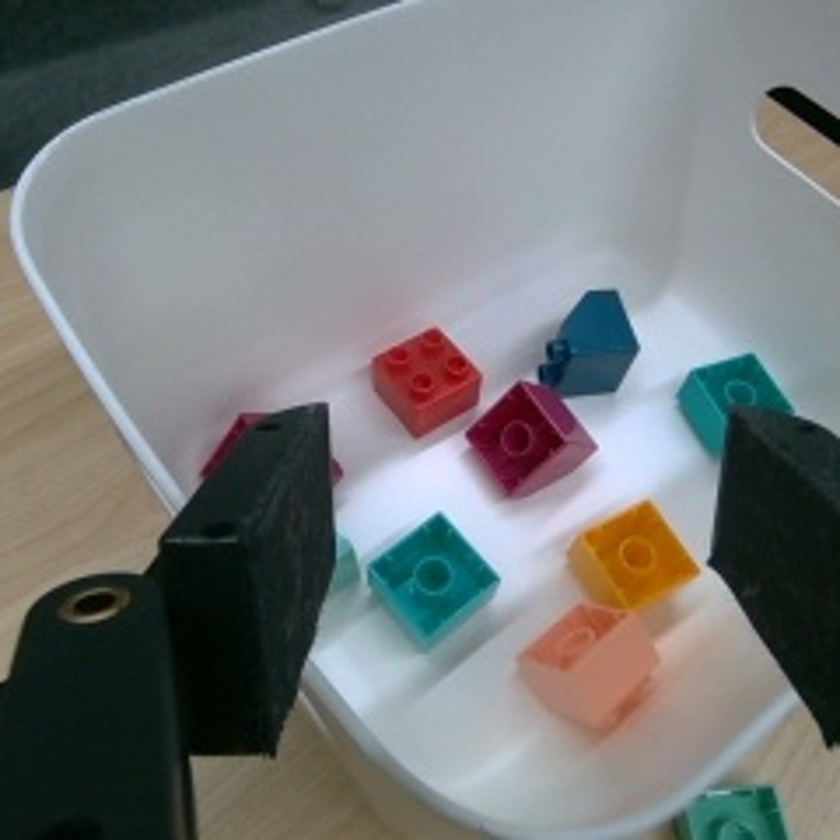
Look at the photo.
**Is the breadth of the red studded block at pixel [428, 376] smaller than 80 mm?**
yes

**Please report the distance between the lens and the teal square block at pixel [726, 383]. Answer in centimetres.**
Depth: 31.0 cm.

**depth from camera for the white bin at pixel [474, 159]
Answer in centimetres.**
I'd estimate 27.0 cm.

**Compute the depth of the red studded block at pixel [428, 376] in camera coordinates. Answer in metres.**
The red studded block at pixel [428, 376] sits about 0.288 m away.

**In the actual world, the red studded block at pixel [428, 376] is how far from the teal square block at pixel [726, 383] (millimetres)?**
That's roughly 123 mm.

